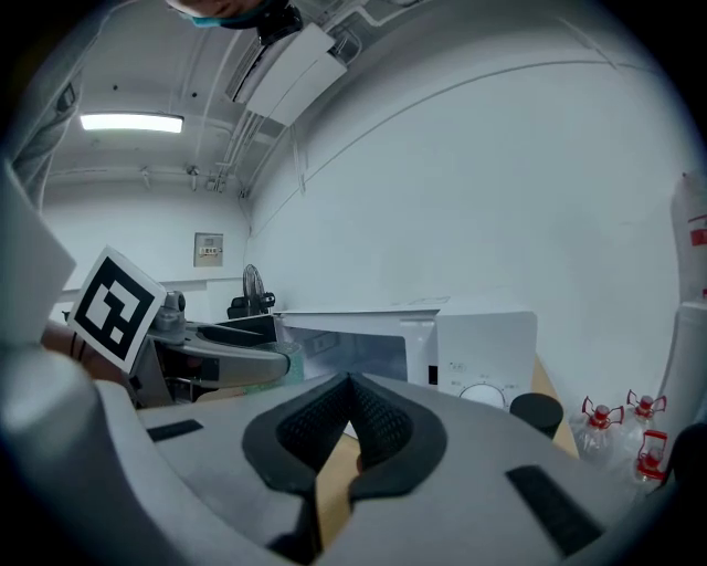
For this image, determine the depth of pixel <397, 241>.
About 33.7 inches.

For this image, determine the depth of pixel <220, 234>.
About 87.6 inches.

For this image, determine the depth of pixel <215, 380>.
About 3.8 inches.

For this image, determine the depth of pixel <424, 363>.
About 6.5 inches.

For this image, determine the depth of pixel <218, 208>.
About 86.0 inches.

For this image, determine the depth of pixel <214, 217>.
About 84.7 inches.

